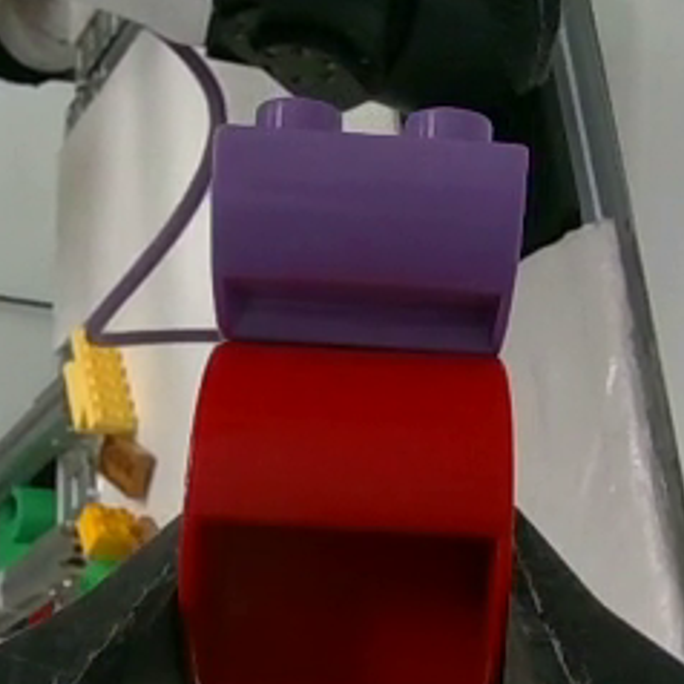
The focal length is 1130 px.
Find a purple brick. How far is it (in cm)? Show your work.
Pixel: (377, 242)
Edges: (213, 216), (520, 235)
Apparent size = sqrt((520 - 213)^2 + (235 - 216)^2) = 308 px
Actual size: about 3.1 cm
Distance = focal length * actual size / apparent size = 1130 * 3.1 / 308 = 11.4 cm
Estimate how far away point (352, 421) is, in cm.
11.0
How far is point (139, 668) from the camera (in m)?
0.094
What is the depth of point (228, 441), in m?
0.109
